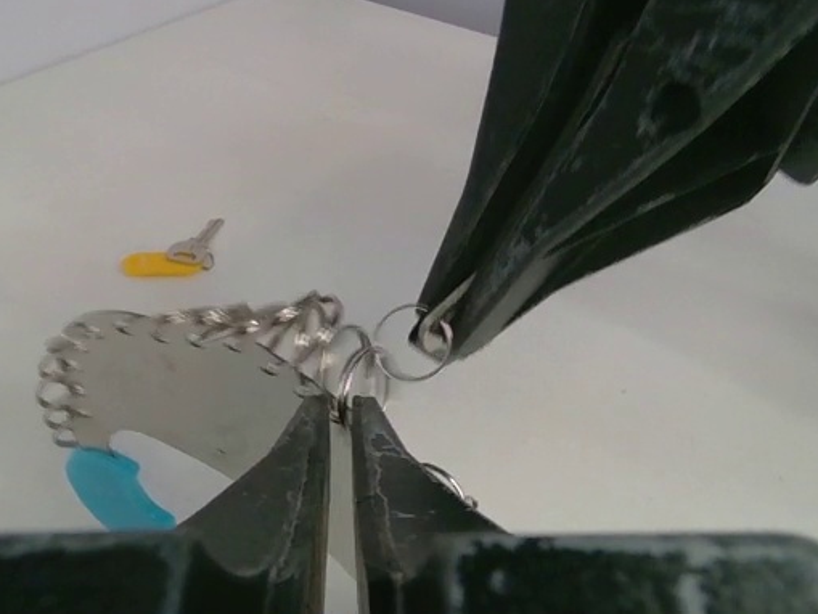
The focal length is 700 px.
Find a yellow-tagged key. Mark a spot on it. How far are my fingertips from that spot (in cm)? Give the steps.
Where the fingertips would meet: pixel (339, 414), depth ≈ 14.9 cm
Yellow-tagged key: pixel (142, 264), depth ≈ 41.0 cm
Ahead = object depth - fingertip depth = 41.0 - 14.9 = 26.1 cm
Right of the fingertips ≈ -12.0 cm
Down from the fingertips ≈ -5.8 cm
Total distance = √(ahead² + right² + down²) = √(26.1² + (-12.0)² + (-5.8)²) = 29.3 cm
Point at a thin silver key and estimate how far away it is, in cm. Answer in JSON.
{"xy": [190, 251], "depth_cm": 41.9}
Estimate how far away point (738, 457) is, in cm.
32.3
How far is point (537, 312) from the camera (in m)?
0.392
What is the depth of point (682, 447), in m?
0.326
